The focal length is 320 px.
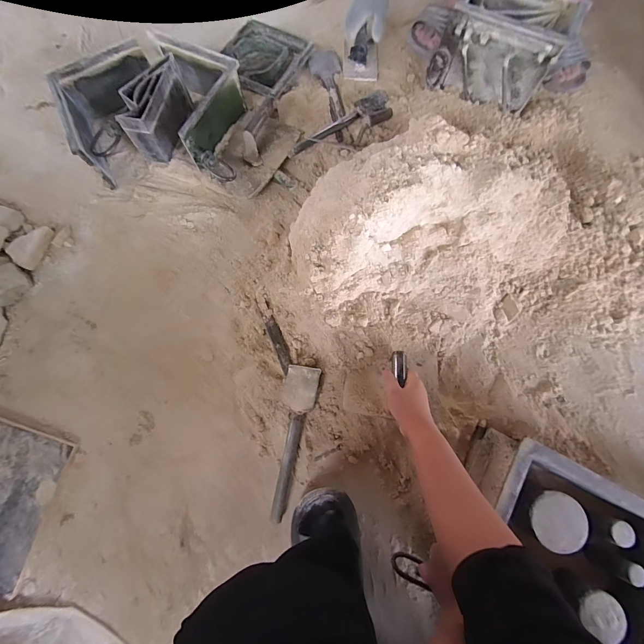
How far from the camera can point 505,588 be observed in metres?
0.295

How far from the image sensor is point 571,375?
0.610 metres

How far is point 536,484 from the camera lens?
52.5 centimetres

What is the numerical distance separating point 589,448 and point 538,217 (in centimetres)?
41.6

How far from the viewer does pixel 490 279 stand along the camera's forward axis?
0.613 m

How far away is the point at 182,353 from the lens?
64.0 cm

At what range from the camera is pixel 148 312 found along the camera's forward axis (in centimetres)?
65.9

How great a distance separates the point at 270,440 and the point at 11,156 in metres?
0.911

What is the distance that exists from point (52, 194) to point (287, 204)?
547 millimetres

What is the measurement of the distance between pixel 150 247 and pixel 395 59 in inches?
29.01

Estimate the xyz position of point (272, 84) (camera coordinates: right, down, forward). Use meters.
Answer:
(-0.120, -0.577, 0.782)

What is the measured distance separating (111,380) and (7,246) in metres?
0.385

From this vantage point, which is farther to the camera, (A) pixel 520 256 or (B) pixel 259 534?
(A) pixel 520 256

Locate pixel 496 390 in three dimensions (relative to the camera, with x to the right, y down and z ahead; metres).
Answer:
(0.318, 0.124, 0.586)

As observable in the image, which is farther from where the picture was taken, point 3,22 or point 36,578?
point 3,22

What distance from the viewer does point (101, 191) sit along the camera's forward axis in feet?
2.424

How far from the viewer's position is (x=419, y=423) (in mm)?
444

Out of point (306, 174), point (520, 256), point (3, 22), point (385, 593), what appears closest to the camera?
point (385, 593)

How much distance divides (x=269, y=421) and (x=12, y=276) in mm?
609

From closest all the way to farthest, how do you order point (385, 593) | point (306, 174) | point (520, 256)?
1. point (385, 593)
2. point (520, 256)
3. point (306, 174)

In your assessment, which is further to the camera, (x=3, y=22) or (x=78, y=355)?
(x=3, y=22)

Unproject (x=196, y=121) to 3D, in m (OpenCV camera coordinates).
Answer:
(-0.246, -0.391, 0.629)

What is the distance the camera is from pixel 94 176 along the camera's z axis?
29.34 inches
